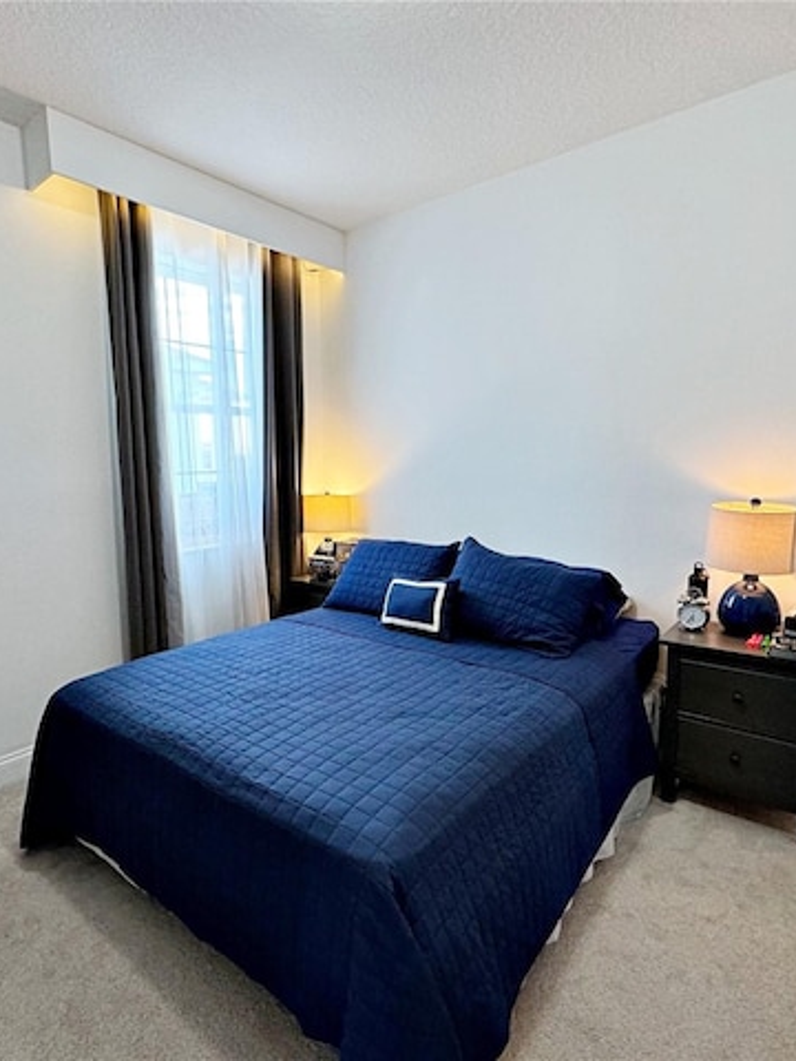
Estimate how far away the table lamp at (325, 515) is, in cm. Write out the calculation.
Edges: (302, 512), (354, 512)
True span ~ 30.8 cm
Span in the image = 354 - 302 = 52 px
Focal length ~ 640 px
Depth = focal length * true span / span in the image = 640 * 30.8 / 52 = 379.1 cm
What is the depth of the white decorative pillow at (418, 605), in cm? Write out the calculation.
Edges: (381, 610), (453, 610)
True span ~ 30.9 cm
Span in the image = 453 - 381 = 72 px
Depth = focal length * true span / span in the image = 640 * 30.9 / 72 = 274.7 cm
